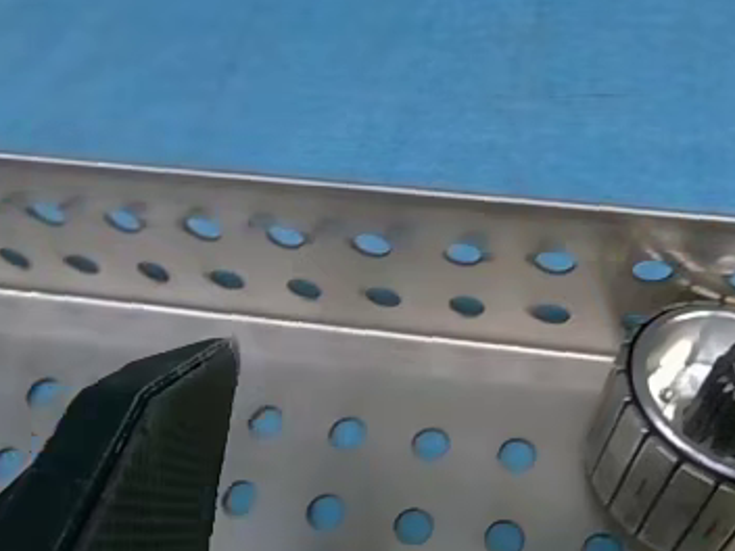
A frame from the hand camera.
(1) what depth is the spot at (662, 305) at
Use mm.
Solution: approximately 128mm
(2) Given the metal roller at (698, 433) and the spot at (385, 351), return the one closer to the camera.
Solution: the metal roller at (698, 433)
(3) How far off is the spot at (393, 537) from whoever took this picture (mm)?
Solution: approximately 125mm
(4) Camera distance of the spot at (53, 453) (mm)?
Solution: approximately 71mm
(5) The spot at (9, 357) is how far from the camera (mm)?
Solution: approximately 153mm
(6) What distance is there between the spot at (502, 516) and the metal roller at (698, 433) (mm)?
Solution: approximately 33mm
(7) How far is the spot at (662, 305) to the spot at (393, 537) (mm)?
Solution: approximately 55mm
